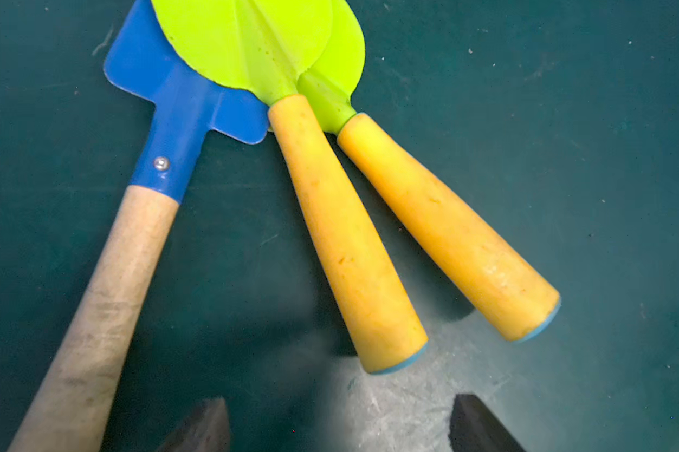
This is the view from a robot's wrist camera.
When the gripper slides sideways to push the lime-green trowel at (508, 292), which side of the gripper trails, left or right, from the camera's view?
left
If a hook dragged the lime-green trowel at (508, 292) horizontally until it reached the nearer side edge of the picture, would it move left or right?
right
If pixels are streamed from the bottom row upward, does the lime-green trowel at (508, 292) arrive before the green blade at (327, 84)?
yes
